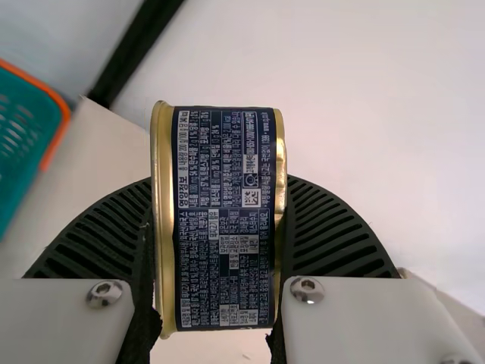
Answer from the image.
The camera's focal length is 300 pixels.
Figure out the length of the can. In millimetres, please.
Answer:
80 mm
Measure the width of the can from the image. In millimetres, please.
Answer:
45 mm
